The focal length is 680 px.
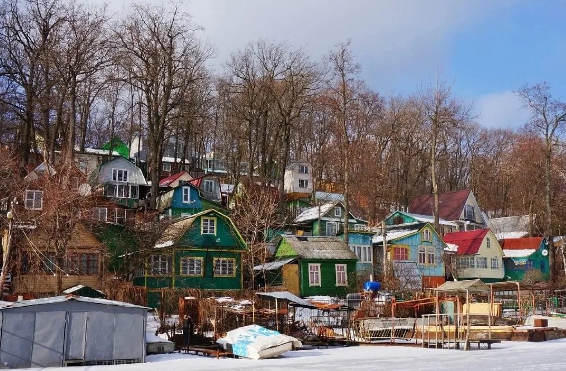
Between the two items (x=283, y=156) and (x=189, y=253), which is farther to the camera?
(x=283, y=156)

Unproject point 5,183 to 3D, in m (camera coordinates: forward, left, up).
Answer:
(44.70, 18.07, 0.12)

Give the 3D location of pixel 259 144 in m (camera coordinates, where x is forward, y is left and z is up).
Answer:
(70.80, 2.44, 4.31)

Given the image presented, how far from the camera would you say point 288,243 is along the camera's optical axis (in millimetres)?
50243

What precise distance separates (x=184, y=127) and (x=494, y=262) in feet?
108

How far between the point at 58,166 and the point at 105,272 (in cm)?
830

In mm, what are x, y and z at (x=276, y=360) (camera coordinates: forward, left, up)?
(26285, 232, -6710)

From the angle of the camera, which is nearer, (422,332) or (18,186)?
(422,332)

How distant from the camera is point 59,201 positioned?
39.0 meters

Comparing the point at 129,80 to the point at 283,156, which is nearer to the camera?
the point at 129,80

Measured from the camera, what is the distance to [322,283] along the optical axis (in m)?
49.9

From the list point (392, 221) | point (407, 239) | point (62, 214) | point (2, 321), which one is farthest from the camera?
point (392, 221)

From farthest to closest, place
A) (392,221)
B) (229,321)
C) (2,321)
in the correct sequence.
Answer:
(392,221) > (229,321) > (2,321)

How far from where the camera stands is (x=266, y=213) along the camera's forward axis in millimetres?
51729

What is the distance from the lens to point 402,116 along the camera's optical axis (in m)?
74.1

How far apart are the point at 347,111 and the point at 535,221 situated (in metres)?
24.8

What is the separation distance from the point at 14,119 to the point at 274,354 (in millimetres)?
37779

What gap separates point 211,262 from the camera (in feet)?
154

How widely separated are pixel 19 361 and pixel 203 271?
884 inches

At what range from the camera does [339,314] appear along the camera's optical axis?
41098 mm

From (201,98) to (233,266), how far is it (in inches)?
802

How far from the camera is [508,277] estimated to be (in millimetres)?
67135

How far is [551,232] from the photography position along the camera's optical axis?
57965 millimetres
